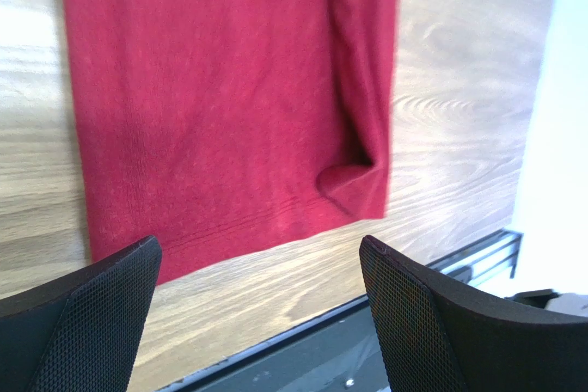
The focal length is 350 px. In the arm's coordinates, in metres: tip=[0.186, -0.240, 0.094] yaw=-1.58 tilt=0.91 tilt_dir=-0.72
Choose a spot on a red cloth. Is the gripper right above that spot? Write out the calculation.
Red cloth: at (231, 89)
Spot straight below the gripper: (175, 208)
Gap right in the image ≈ 0.039 m
Gap up in the image ≈ 0.069 m
Image right, in the arm's axes = (cos(yaw), sin(yaw)) = (cos(-1.58), sin(-1.58)) = (-0.009, -1.000)
Image up, in the arm's axes = (-sin(yaw), cos(yaw)) = (1.000, -0.009)
Move = gap right * image right + gap up * image up = 0.039 * (-0.009, -1.000) + 0.069 * (1.000, -0.009) = (0.069, -0.040) m
Goal = tip + move = (0.186, -0.240) + (0.069, -0.040) = (0.255, -0.280) m
Distance to move = sqrt(0.069^2 + (-0.040)^2) = 0.080 m
Lined up (within 0.02 m)? 0.080 >= 0.02, so no
